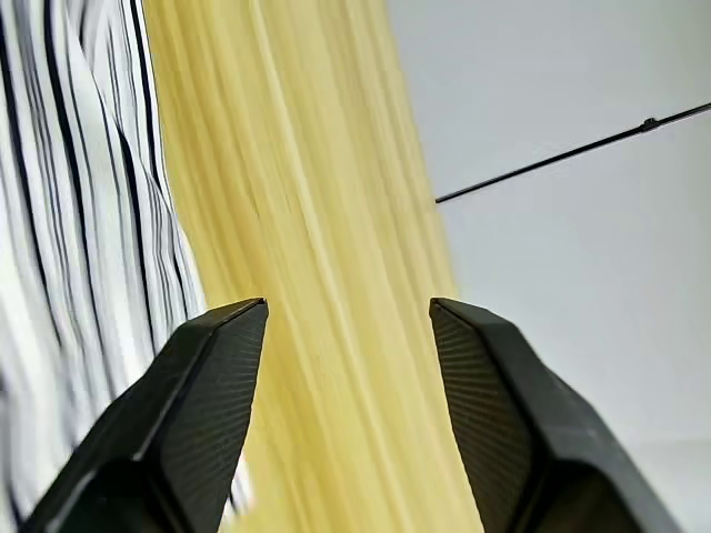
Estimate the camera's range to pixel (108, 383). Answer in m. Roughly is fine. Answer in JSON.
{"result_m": 0.12}
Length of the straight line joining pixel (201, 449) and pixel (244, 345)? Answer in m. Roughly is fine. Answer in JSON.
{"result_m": 0.03}
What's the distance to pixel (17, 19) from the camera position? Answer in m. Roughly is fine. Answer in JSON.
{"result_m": 0.11}
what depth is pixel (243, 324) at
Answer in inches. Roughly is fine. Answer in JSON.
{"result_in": 3}
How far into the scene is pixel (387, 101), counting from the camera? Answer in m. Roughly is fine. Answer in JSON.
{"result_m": 0.54}
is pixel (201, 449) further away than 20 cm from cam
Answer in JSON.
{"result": false}
